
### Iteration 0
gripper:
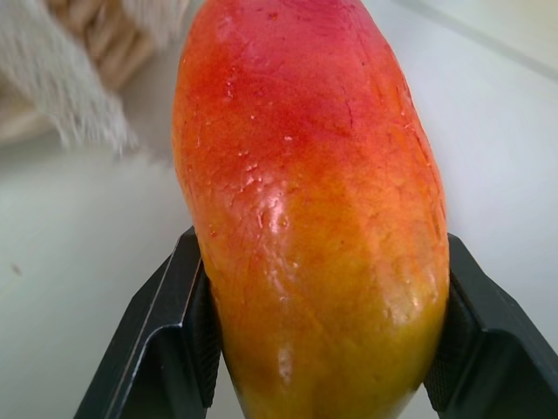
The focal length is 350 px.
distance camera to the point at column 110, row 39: 11 cm.
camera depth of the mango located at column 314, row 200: 6 cm.

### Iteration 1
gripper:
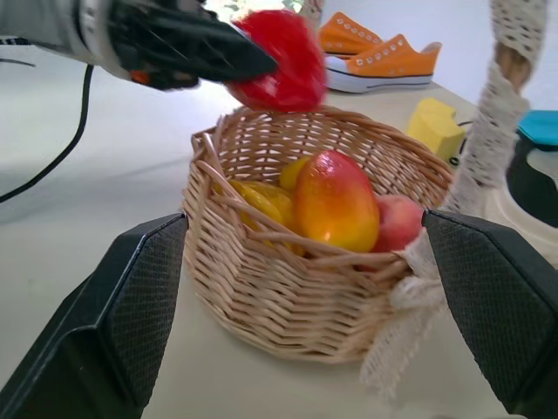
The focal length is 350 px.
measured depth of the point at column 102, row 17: 19 cm.
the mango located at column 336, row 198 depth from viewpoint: 23 cm.
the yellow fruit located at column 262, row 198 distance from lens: 25 cm.
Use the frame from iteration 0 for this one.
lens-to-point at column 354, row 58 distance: 6 cm.
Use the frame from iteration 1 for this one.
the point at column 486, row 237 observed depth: 7 cm.
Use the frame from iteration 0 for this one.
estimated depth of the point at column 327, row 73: 6 cm.
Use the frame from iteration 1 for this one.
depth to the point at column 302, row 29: 20 cm.
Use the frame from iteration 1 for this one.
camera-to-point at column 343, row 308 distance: 19 cm.
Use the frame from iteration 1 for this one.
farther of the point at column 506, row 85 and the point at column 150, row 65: The point at column 150, row 65.
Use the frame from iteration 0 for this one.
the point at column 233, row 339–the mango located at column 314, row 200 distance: 3 cm.
